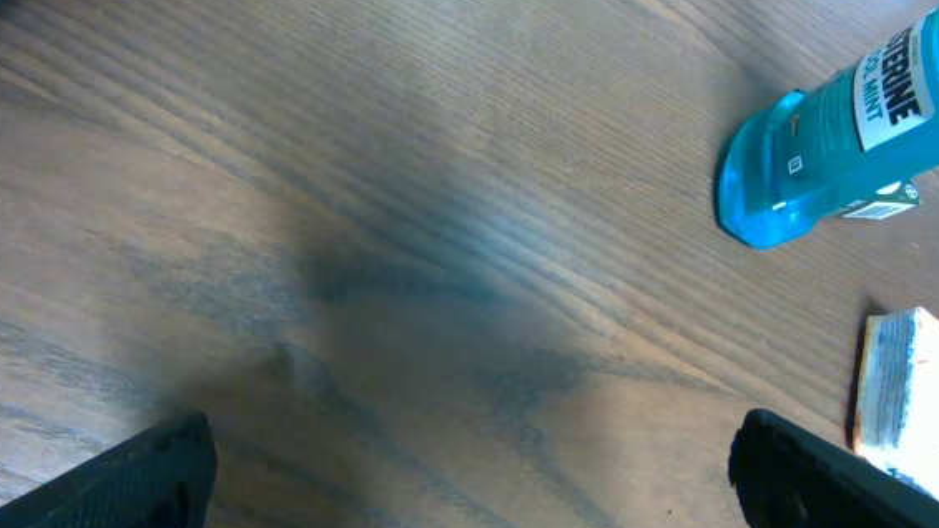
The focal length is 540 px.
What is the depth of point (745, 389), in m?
0.23
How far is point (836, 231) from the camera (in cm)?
27.8
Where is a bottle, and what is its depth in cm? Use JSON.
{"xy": [901, 113], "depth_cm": 17.8}
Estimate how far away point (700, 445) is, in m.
0.21
